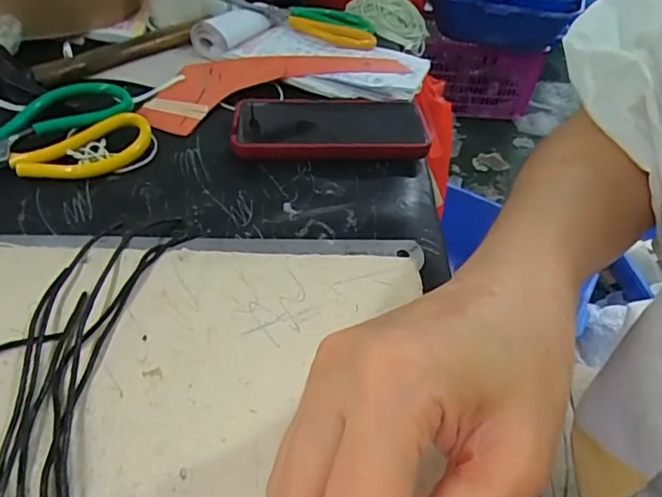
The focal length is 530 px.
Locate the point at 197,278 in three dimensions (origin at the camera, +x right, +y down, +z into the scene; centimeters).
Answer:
(-7.5, 1.7, 29.6)

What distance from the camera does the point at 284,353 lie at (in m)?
0.264

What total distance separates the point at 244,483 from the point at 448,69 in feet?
6.946

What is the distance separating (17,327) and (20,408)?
4.8cm

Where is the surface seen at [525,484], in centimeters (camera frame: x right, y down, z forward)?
(5.2, 6.3, 13.9)

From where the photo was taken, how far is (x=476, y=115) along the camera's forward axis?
7.280 ft

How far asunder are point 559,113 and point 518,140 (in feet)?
1.365

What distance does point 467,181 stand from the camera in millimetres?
1800

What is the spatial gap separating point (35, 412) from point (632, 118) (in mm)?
314

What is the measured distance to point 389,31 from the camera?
64.6 centimetres

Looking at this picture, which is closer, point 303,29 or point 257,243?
point 257,243

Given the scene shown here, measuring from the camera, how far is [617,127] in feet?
0.872

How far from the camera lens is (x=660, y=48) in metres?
0.264

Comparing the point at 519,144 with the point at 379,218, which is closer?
the point at 379,218

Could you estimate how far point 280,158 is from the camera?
0.426 meters

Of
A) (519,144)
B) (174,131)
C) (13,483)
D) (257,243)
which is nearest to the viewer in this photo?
(13,483)

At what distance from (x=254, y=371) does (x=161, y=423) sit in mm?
47

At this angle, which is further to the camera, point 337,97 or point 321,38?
point 321,38

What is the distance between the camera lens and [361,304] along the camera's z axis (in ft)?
0.956

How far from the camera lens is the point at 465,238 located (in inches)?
53.07

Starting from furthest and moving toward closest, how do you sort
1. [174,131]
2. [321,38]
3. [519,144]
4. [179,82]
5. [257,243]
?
[519,144]
[321,38]
[179,82]
[174,131]
[257,243]

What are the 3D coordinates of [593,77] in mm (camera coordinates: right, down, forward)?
(137, -89, 275)

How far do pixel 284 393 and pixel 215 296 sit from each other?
0.071 metres
